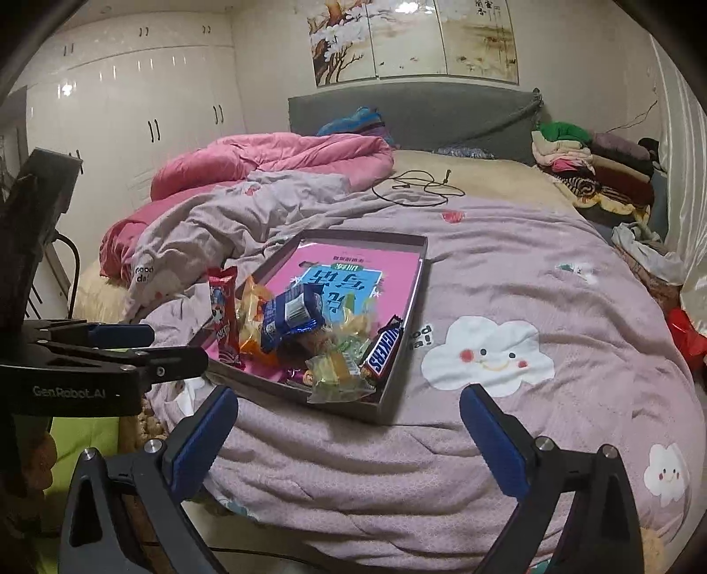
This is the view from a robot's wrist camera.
Could you estimate how far the surface at column 223, row 251 is from the camera (centimetres)?
Answer:
47.6
What's the depth of the surface at column 302, row 395 in this frame (centimetres)?
Answer:
21.9
How far back from the lens is the surface at column 144, row 165 (centimetres)?
Answer:
148.7
Given the surface at column 488, row 135 and the surface at column 455, row 418, return the one closer to the camera.
Answer:
surface at column 455, row 418
which is deeper the surface at column 179, row 108 or the surface at column 440, row 501
Answer:
surface at column 179, row 108
How far is the surface at column 488, row 135 from the surface at column 455, row 418 (centimetres)?
Answer:
211.6
Could you tell me how far apart the surface at column 302, row 395 and the surface at column 223, row 251 really are (centimetres)?
Answer:
37.8
